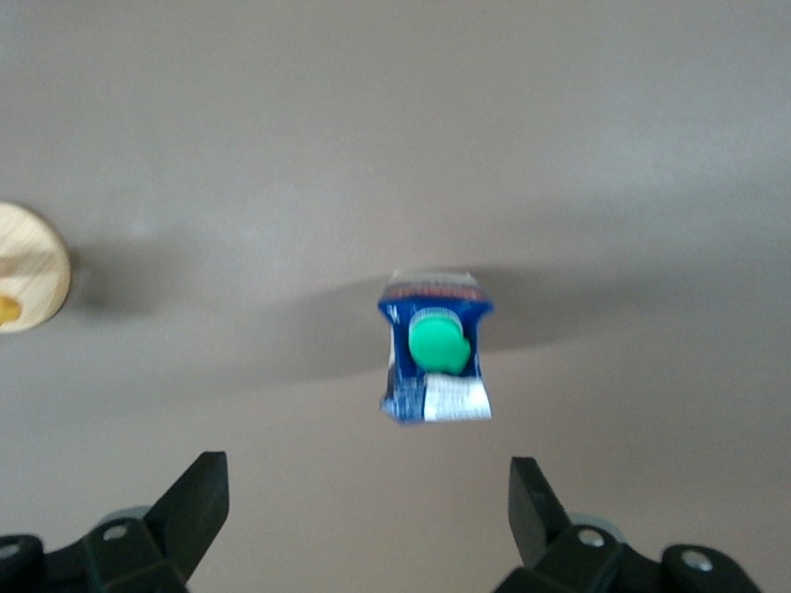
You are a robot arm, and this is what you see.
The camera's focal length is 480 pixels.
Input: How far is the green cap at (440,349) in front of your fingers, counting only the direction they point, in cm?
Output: 11.3 cm.
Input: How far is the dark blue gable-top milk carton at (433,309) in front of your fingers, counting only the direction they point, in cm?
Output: 11.7 cm.
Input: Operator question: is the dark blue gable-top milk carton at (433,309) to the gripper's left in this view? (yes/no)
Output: No.
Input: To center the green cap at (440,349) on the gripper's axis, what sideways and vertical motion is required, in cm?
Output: Right 3.4 cm and up 2.5 cm.
